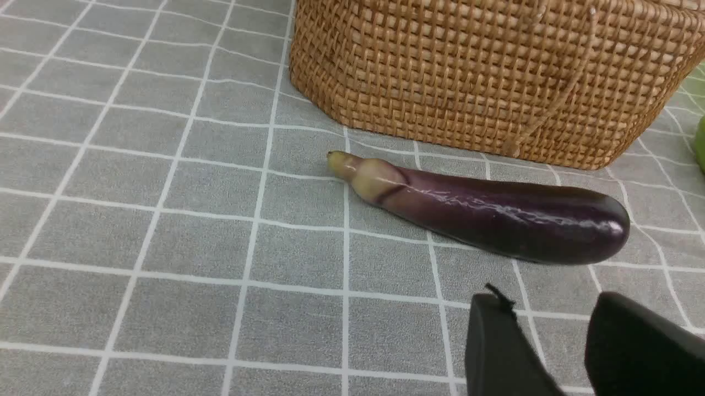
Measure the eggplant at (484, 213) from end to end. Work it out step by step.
True span ~ 14.8 cm
Edge pixels: (356, 194), (628, 236)
Span in the image = sqrt((628 - 356)**2 + (236 - 194)**2) = 275 px
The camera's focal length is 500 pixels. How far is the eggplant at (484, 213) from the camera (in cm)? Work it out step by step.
Distance = focal length * true span / span in the image = 500 * 14.8 / 275 = 26.9 cm
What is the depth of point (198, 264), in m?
0.242
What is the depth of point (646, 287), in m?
0.303
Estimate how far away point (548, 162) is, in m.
0.346
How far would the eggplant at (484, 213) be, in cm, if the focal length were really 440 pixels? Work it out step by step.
Distance = focal length * true span / span in the image = 440 * 14.8 / 275 = 23.7 cm
